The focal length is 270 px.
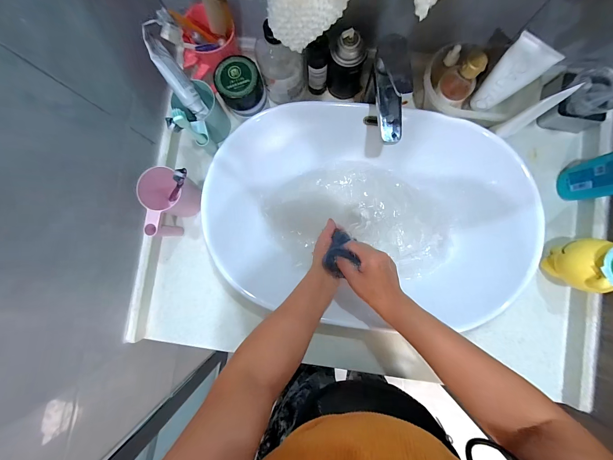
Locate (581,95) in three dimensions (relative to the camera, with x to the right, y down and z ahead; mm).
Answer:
(471, -230, 470)

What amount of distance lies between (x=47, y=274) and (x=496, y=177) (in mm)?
712

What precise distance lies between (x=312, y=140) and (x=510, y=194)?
0.38 m

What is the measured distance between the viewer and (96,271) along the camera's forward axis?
1.411 feet

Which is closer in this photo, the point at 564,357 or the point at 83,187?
the point at 83,187

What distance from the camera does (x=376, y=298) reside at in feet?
1.30

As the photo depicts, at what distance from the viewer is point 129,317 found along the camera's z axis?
1.657 ft

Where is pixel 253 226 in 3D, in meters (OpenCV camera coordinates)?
(-0.104, -0.007, 0.537)

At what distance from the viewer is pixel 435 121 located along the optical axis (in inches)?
20.48

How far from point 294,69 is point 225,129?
0.17 meters

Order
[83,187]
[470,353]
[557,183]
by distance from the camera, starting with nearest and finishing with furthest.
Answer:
[470,353]
[83,187]
[557,183]

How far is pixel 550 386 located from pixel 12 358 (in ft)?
2.72

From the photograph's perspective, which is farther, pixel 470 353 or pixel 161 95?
pixel 161 95

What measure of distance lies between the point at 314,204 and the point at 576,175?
0.47 meters

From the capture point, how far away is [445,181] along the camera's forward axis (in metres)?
0.54

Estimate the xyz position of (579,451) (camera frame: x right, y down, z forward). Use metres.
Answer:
(0.229, 0.186, 0.231)

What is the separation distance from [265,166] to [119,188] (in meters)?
0.25

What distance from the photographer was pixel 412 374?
504mm

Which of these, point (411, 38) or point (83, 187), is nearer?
point (83, 187)

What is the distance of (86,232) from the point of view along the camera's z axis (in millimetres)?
408

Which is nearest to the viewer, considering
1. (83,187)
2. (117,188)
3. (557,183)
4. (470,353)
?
(470,353)

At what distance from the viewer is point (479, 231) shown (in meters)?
0.52

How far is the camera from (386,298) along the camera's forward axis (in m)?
0.39
